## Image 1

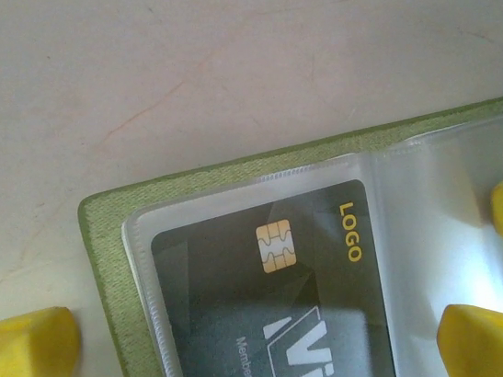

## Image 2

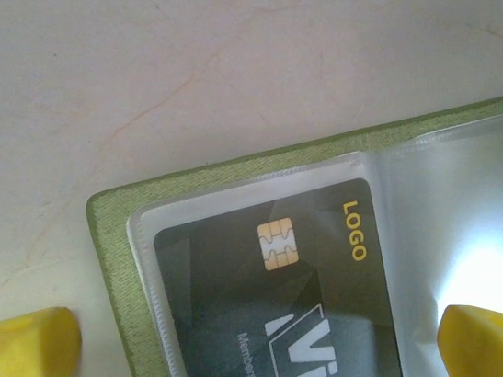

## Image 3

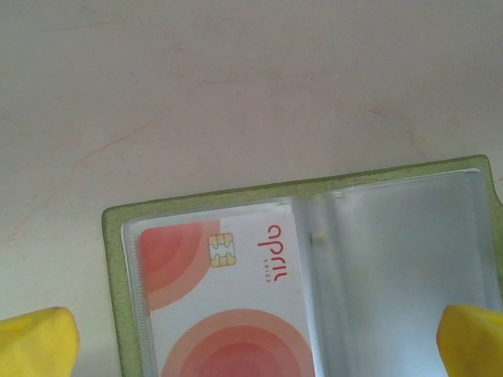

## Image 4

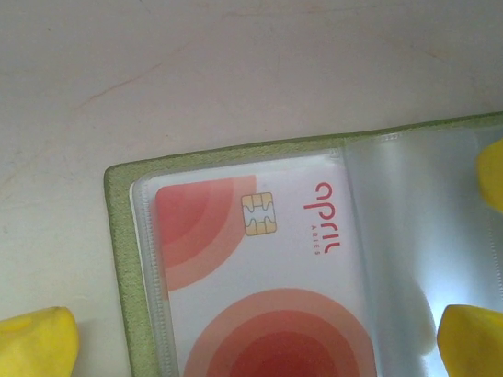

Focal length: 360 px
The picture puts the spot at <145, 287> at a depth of 10.0 cm.
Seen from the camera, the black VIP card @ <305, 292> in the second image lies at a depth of 8.7 cm.
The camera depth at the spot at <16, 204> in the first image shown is 9.2 cm.
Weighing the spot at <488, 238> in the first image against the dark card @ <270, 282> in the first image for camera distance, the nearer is the dark card @ <270, 282> in the first image.
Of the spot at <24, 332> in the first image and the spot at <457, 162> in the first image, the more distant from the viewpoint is the spot at <457, 162> in the first image.
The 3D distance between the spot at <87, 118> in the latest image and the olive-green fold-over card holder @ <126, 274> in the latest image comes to 4.7 cm.
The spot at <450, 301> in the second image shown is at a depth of 11.3 cm.
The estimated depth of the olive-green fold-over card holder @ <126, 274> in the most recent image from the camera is 10.3 cm.
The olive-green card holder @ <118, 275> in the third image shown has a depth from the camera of 13.0 cm.
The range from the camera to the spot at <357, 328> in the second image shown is 9.2 cm.
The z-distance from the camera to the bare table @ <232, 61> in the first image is 9.9 cm.
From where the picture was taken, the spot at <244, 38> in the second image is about 10.0 cm away.
